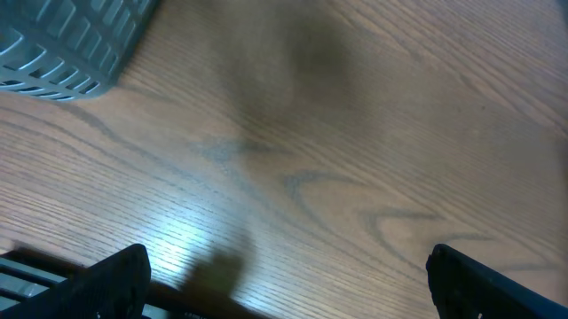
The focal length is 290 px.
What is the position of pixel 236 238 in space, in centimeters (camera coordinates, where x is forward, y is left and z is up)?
(33.0, 5.6, -9.0)

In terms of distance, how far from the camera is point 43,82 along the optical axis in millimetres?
209

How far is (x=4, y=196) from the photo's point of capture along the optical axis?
0.293m

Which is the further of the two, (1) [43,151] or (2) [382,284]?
(2) [382,284]

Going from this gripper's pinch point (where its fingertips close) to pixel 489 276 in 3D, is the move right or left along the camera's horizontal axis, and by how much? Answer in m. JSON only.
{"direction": "right", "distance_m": 0.051}

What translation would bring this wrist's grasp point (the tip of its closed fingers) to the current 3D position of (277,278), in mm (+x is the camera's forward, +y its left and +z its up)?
(240, 9, -105)

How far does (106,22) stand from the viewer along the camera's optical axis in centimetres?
22.6

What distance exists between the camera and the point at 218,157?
33.0cm

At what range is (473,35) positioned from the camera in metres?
0.395

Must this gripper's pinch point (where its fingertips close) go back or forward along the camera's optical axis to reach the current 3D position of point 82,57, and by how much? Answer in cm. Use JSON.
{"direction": "forward", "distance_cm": 12.3}

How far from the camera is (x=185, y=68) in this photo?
328 mm

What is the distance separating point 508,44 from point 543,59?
6.2 cm

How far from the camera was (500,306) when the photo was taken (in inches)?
2.52

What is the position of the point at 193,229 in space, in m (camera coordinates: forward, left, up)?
(0.322, 0.103, -0.079)

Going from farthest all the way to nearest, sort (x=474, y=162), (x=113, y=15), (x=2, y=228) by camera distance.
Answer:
(x=474, y=162)
(x=2, y=228)
(x=113, y=15)

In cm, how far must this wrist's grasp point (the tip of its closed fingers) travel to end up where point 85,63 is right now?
23.3

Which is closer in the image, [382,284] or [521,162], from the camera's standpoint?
[382,284]

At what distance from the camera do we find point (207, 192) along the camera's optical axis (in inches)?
12.85

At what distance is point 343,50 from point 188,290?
1.113 feet

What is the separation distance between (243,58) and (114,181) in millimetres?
200

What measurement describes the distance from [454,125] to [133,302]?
413 millimetres

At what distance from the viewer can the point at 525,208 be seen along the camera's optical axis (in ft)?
1.303

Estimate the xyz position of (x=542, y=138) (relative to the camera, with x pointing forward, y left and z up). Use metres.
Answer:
(0.407, -0.367, 0.030)

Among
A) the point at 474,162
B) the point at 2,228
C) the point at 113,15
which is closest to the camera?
the point at 113,15

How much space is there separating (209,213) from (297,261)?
117 mm

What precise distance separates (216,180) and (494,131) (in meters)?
0.379
